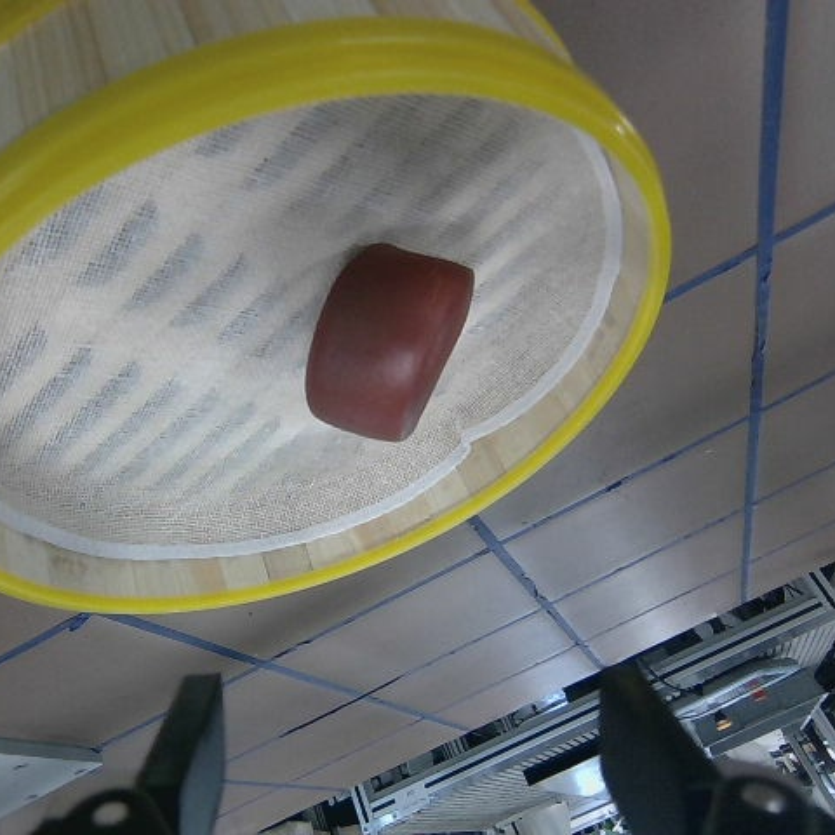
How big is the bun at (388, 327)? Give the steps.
True size ≈ 6.3 cm
Opposite edges: (351, 432), (416, 252)
Size in pixels = √((416 - 351)² + (432 - 252)²) = 191 px
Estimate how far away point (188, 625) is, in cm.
62.9
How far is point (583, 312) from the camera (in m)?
0.271
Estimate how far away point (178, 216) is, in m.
0.202
